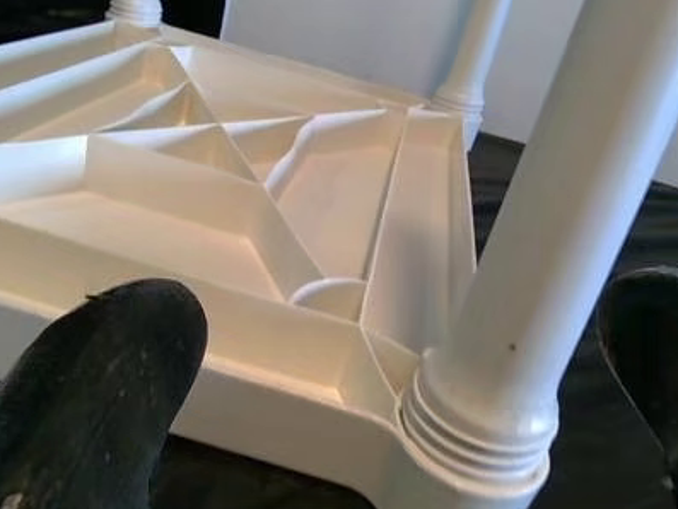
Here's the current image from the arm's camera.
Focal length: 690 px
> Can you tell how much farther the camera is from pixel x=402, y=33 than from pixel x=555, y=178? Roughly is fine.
roughly 63 centimetres
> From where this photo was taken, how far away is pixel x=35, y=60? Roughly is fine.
roughly 51 centimetres
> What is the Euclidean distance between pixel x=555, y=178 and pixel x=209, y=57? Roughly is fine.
roughly 52 centimetres
